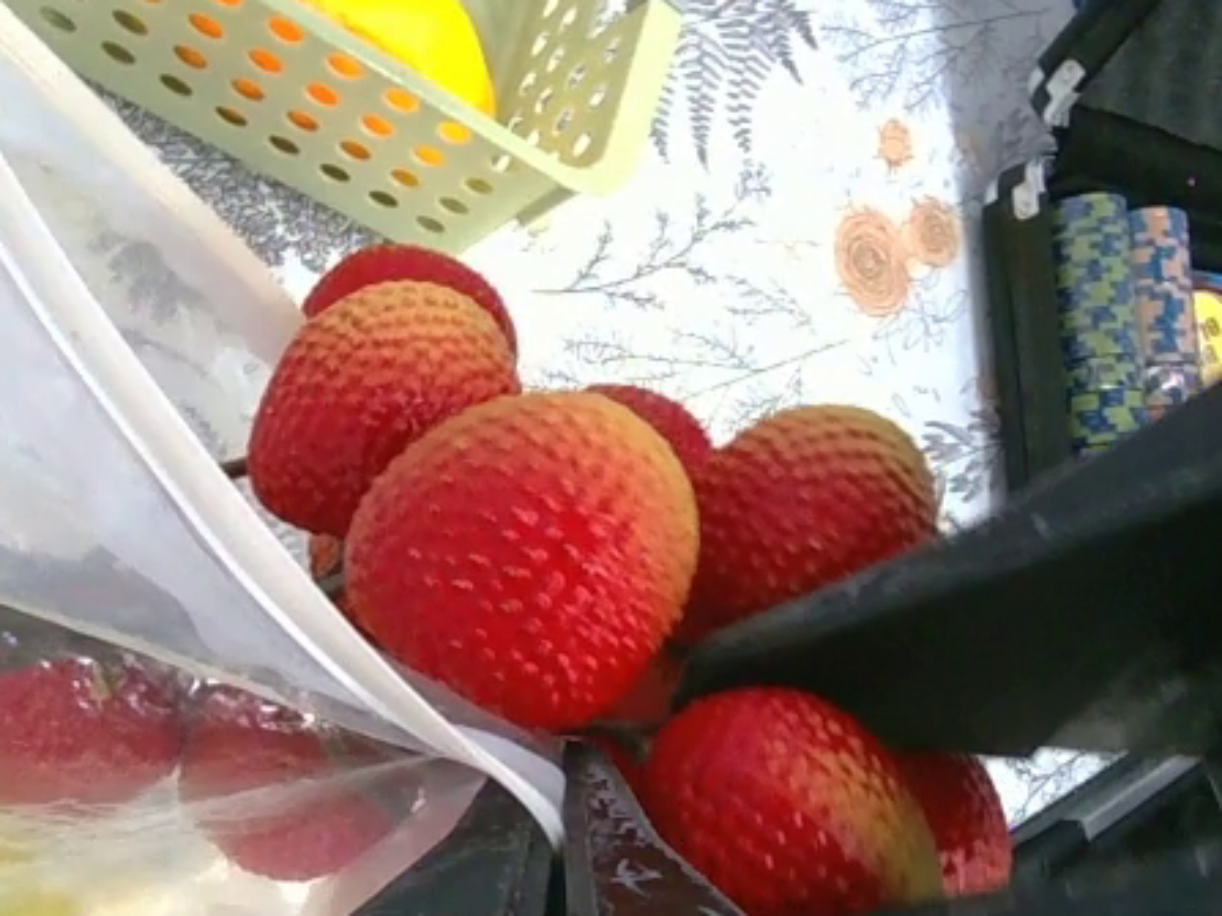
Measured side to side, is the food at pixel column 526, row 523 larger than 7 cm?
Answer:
no
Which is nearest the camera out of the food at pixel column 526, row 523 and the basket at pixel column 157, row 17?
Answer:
the food
